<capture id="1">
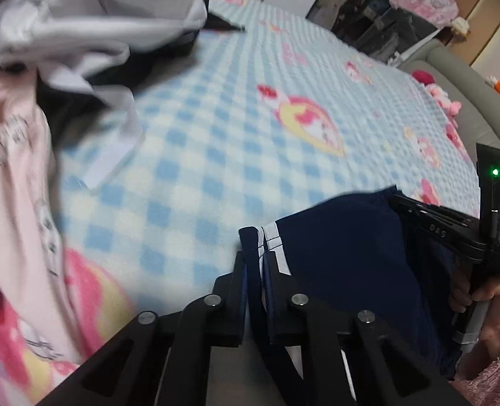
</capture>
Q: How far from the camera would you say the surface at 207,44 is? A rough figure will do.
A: about 279 millimeters
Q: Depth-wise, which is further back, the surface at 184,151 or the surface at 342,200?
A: the surface at 342,200
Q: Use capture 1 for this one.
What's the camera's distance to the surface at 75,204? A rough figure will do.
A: about 91 millimeters
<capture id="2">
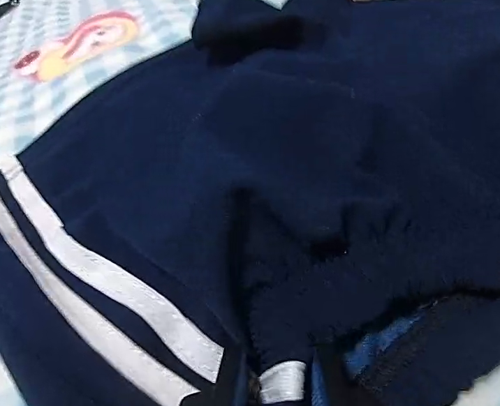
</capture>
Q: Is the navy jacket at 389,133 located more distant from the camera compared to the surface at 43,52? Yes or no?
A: no
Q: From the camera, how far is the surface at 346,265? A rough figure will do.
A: about 126 millimeters
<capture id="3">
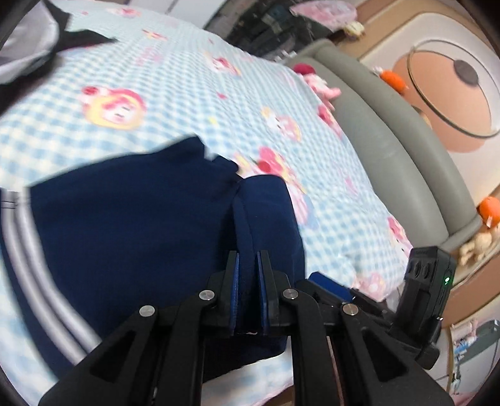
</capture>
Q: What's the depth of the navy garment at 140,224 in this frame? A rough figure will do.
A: about 152 millimeters
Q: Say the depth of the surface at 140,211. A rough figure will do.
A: about 158 millimeters
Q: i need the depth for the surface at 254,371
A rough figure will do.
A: about 144 millimeters
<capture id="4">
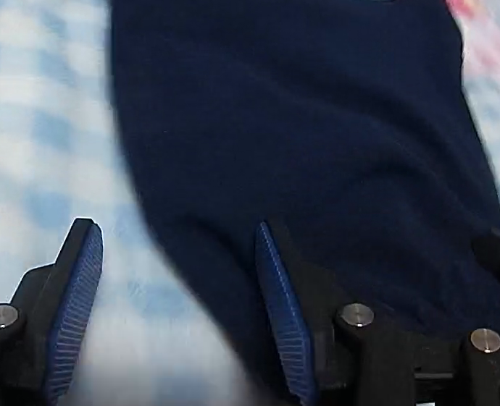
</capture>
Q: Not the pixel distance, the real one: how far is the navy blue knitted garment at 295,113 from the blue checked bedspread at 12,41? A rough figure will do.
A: about 111 millimeters
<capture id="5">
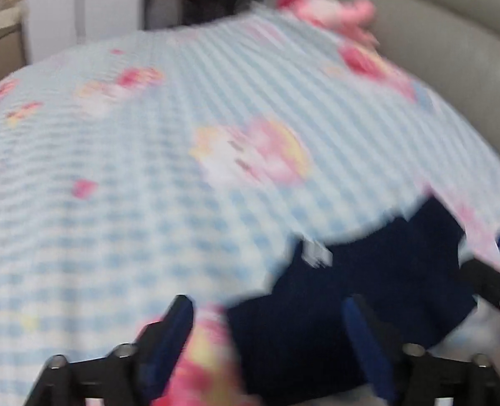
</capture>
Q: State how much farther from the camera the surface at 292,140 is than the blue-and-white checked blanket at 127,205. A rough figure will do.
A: about 67 millimeters
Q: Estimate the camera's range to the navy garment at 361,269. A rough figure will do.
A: about 208 millimeters
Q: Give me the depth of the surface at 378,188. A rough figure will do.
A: about 279 millimeters
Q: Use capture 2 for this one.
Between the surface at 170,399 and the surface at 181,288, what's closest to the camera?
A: the surface at 170,399
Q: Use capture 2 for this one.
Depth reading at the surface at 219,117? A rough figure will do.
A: about 164 millimeters
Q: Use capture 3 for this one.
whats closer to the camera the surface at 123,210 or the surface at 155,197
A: the surface at 123,210
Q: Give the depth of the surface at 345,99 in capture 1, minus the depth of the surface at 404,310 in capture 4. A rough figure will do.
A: 211 millimeters
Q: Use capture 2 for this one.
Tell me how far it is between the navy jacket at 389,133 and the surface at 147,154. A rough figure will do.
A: about 101 millimeters
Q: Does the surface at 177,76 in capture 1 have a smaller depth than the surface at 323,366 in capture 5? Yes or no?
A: no
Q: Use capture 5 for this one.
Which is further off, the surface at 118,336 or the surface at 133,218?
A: the surface at 133,218
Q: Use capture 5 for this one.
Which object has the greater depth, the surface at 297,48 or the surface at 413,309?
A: the surface at 297,48
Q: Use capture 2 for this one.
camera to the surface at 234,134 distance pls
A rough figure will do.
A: about 157 millimeters
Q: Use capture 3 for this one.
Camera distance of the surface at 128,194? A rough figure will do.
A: about 156 millimeters
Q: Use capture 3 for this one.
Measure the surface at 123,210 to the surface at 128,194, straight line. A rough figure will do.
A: about 18 millimeters
